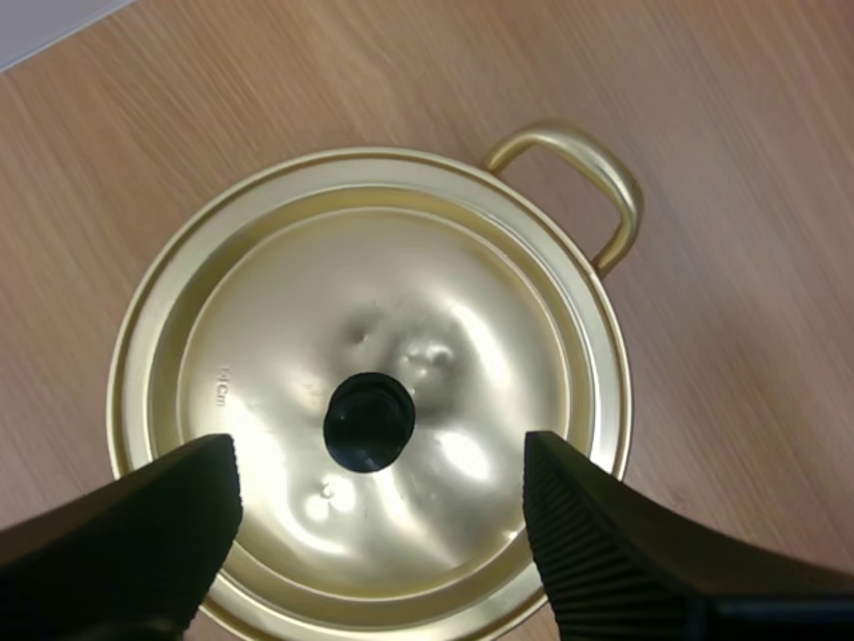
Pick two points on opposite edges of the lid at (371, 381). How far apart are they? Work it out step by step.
Physical span ≈ 16.9 cm
Edges: (111, 381), (629, 381)
Apparent span = 629 − 111 = 518 px
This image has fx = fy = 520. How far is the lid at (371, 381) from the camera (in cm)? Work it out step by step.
Distance from the camera = focal length × physical span ÷ apparent span = 520 × 16.9 ÷ 518 = 17.0 cm
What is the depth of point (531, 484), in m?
0.112
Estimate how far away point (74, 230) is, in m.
0.231
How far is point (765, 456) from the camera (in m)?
0.243
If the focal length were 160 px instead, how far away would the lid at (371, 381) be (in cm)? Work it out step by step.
Distance from the camera = focal length × physical span ÷ apparent span = 160 × 16.9 ÷ 518 = 5.2 cm
